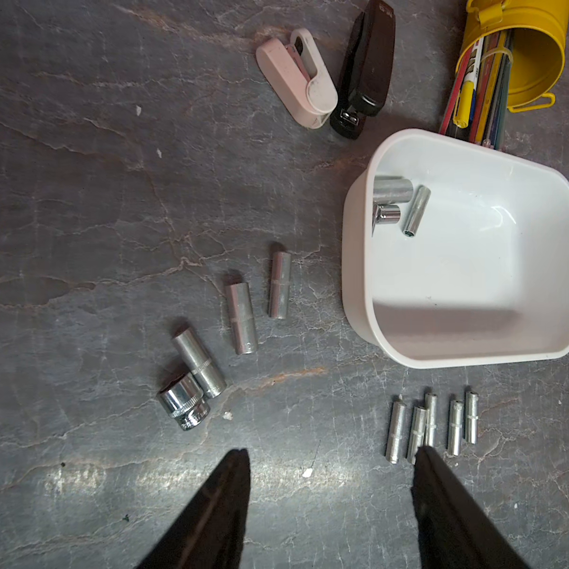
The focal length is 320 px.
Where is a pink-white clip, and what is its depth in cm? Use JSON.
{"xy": [294, 69], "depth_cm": 24.5}
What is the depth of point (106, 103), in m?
0.215
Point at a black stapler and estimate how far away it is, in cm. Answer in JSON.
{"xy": [363, 72], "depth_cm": 24.7}
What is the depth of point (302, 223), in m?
0.267
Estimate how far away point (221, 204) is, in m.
0.242
